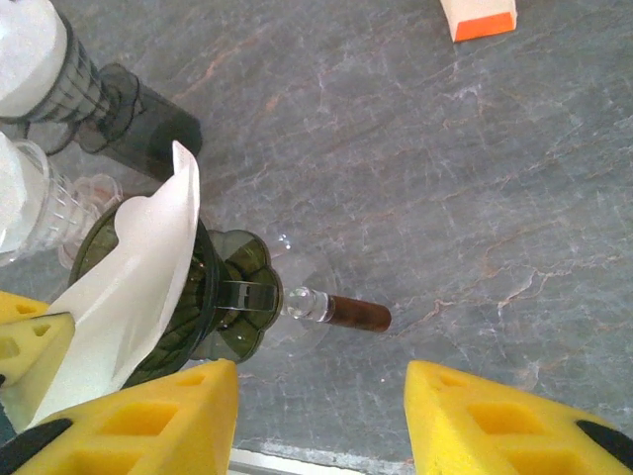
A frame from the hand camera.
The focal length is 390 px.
is the filter located at x=138, y=287 closer than 400 mm to the camera
Format: JSON
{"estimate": true}
What depth would a depth sensor at the camera report for the dripper located at x=223, y=297, in mm? Format: JSON
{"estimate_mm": 195}
Please identify which of point x=207, y=324 and point x=378, y=344 is nearest the camera. Format: JSON
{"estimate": "point x=207, y=324"}
What's the depth to the brown handle located at x=356, y=314, in mm? Format: JSON
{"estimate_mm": 277}
Give me the range from the camera to point x=236, y=206. (Unit: mm) Format: JSON
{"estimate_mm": 423}
How far is point x=557, y=60 from me, looking through this camera, in mm? Format: JSON
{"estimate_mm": 325}
Please compute the straight-line distance between the brown handle located at x=356, y=314 and the dripper located at x=223, y=297. (Unit: mm) Format: JSON
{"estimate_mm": 114}
